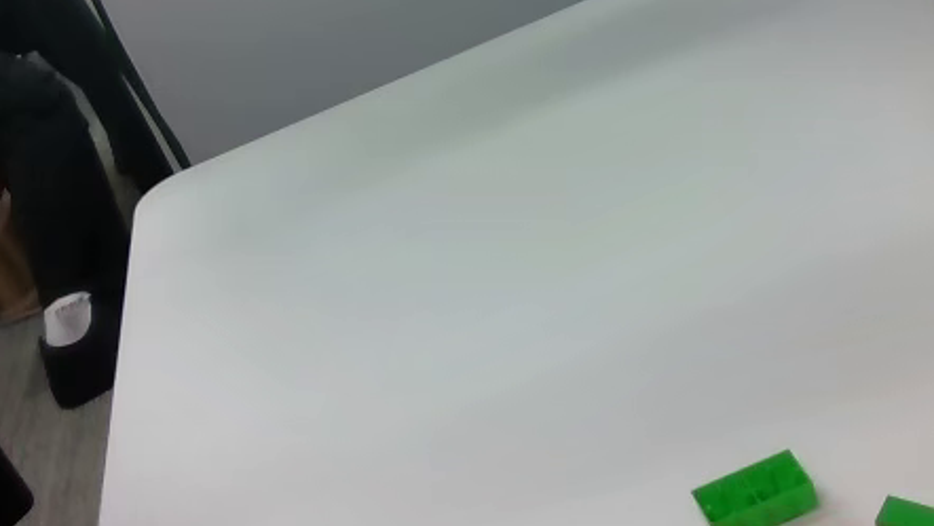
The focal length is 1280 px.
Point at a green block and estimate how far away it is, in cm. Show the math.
Pixel: (766, 493)
Edge pixels: (708, 519), (809, 476)
Span in the image = √((809 − 708)² + (519 − 476)²) = 110 px
Real span ≈ 3.1 cm
Depth = focal length × real span ÷ span in the image = 1280 × 3.1 ÷ 110 = 36.1 cm
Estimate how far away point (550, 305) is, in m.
0.49
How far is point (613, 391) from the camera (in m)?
0.43
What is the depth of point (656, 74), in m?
0.61
